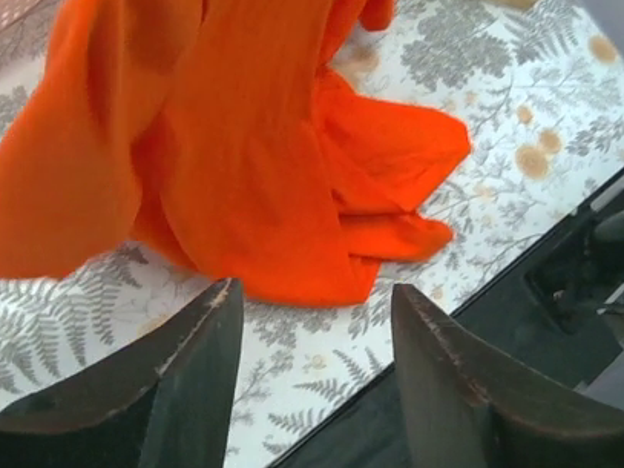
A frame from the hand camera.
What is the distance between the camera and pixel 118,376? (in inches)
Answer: Depth: 3.4 inches.
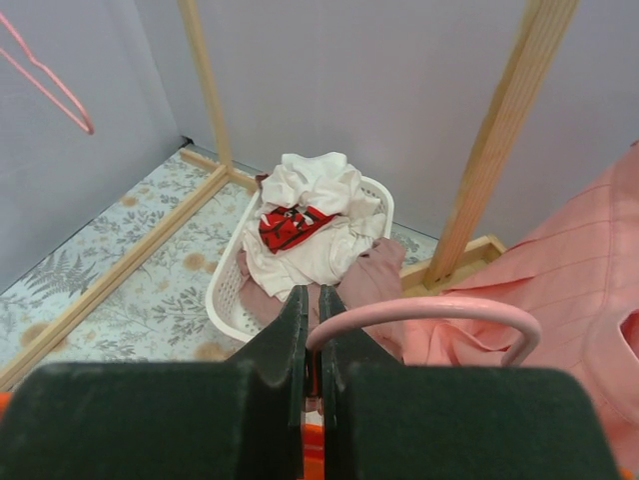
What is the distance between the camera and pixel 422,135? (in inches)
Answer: Depth: 24.7 inches.
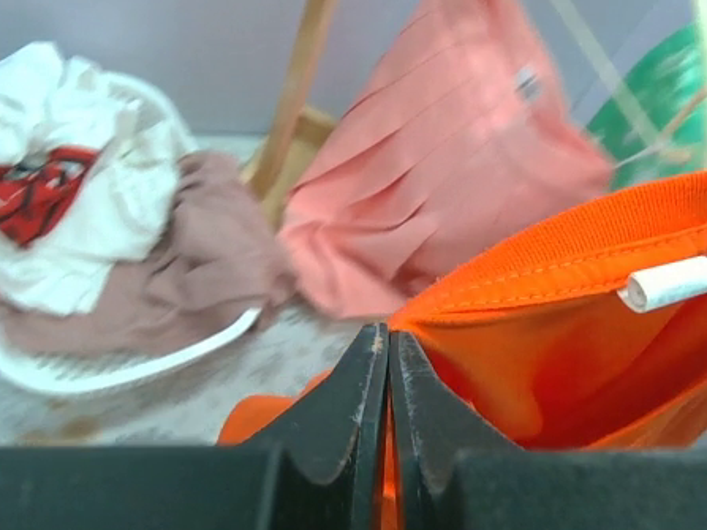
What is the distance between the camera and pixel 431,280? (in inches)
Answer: Depth: 28.0 inches.
